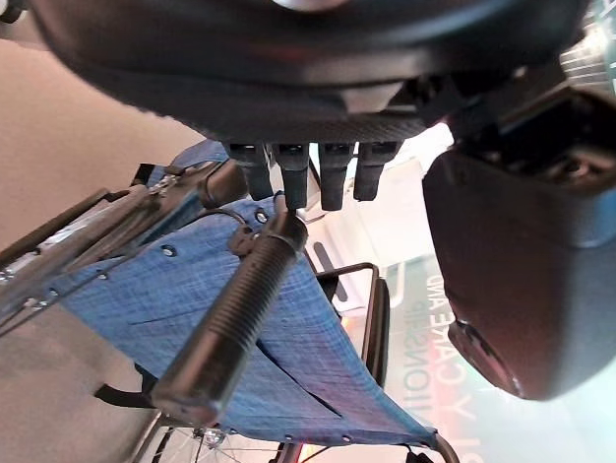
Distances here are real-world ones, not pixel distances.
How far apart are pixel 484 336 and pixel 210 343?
4.68 inches

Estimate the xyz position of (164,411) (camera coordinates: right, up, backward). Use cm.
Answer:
(-6.3, -7.9, -13.1)

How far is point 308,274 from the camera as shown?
0.285 meters

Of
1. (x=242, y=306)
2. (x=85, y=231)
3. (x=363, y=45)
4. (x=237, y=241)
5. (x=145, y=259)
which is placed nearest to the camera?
(x=363, y=45)

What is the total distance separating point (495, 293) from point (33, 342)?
881 millimetres

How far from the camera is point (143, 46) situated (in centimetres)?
4.7

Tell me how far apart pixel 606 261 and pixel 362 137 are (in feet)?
0.172

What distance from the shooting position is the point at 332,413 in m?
0.456

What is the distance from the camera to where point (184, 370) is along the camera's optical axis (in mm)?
135

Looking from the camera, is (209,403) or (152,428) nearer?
(209,403)

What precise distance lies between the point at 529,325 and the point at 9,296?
493 mm

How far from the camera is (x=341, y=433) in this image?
508 mm

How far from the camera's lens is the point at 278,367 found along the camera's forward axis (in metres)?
0.390

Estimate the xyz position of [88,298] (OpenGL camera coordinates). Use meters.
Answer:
(-0.302, -0.094, -0.424)

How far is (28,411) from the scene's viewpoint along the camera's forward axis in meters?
0.600

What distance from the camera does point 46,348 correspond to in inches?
26.11

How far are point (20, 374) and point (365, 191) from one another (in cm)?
82.3

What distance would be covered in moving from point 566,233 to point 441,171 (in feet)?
0.081

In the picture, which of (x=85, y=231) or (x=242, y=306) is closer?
(x=242, y=306)

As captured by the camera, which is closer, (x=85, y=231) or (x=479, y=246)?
(x=479, y=246)

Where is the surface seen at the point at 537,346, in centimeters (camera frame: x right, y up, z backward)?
(4.8, -2.4, -5.9)

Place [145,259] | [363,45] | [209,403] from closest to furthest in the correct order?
[363,45] < [209,403] < [145,259]

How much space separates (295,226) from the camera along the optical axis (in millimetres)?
208
